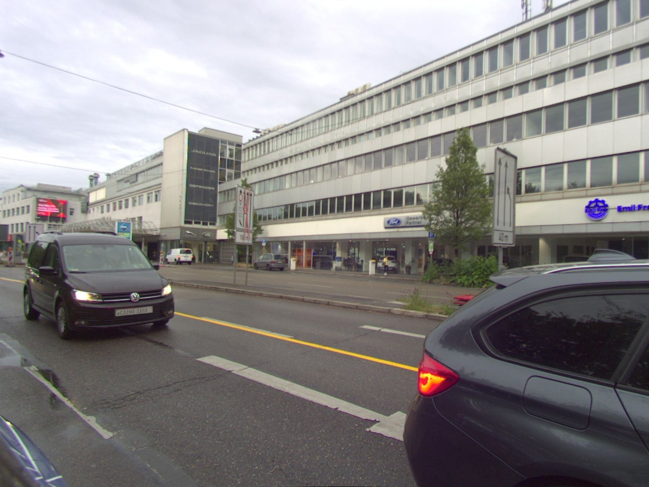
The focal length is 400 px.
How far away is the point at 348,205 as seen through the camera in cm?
4310

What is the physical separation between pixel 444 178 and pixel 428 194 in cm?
540

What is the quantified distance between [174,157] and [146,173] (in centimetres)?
1335

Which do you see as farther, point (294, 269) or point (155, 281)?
point (294, 269)

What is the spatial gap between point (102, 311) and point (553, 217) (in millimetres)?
23878

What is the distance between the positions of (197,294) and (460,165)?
57.8 feet

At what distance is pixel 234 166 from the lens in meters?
64.7

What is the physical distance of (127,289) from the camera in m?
7.16

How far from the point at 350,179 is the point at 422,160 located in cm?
683

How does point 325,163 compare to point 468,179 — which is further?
point 325,163

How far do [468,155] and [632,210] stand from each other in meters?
9.22

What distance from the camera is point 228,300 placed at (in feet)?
39.8

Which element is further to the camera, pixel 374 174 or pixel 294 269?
pixel 294 269

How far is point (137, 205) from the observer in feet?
247

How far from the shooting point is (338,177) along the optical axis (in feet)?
132

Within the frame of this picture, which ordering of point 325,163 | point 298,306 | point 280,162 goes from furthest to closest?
point 280,162 > point 325,163 > point 298,306

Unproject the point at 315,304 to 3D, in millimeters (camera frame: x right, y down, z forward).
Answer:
(-240, 1608, 11100)

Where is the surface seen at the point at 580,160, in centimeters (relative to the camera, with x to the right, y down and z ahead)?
(1454, -457, 2239)

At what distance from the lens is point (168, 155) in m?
63.9

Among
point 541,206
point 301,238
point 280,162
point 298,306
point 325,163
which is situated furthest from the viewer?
point 280,162

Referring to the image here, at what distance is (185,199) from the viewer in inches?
2358

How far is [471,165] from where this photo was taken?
79.2ft

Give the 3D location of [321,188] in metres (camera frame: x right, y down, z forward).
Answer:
(-0.31, -5.48, 41.71)
